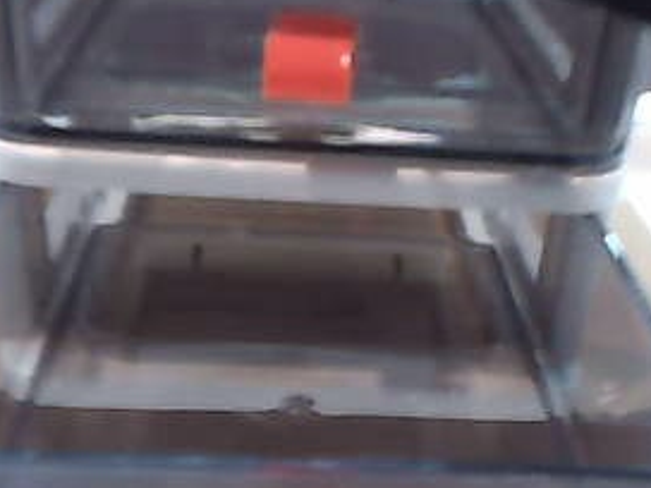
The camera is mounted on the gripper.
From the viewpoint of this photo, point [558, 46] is 0.209 m away.
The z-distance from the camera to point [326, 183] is 0.213 m.
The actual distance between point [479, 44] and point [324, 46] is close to 0.031 m.
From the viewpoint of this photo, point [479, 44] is 0.211 m away.
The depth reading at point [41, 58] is 0.212 m.
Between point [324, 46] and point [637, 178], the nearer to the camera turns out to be point [324, 46].
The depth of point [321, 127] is 0.214 m.
